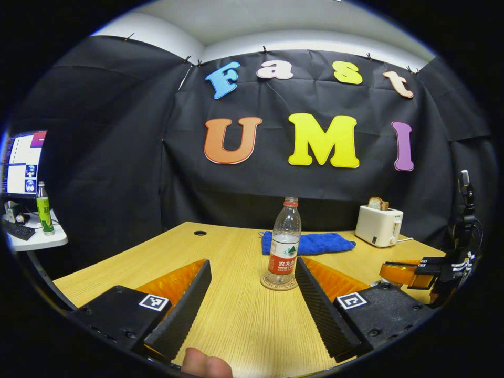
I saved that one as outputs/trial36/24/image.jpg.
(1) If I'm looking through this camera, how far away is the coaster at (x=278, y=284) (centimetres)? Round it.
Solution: Estimated at 30 centimetres.
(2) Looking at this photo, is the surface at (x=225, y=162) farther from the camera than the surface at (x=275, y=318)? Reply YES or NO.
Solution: YES
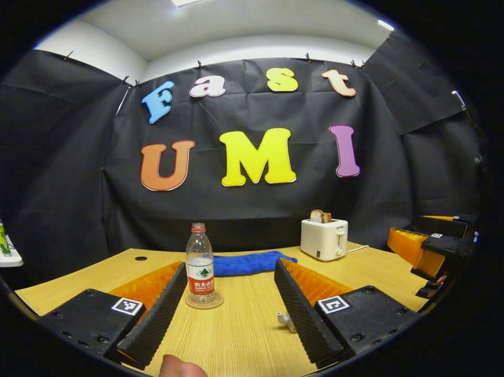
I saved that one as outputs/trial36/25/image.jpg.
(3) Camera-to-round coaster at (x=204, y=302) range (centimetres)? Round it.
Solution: It's about 29 centimetres away.
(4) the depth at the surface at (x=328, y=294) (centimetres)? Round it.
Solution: That's 8 centimetres.
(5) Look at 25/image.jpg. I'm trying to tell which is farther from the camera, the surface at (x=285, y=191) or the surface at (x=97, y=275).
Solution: the surface at (x=285, y=191)
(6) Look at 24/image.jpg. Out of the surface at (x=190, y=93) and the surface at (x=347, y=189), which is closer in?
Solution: The surface at (x=347, y=189) is closer.
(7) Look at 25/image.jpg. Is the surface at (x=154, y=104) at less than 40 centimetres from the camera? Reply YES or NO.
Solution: NO
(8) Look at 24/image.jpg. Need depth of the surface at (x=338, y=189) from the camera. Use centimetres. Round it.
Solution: The surface at (x=338, y=189) sits about 70 centimetres away.
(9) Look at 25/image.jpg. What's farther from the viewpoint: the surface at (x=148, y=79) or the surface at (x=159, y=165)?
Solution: The surface at (x=148, y=79), it's more distant.
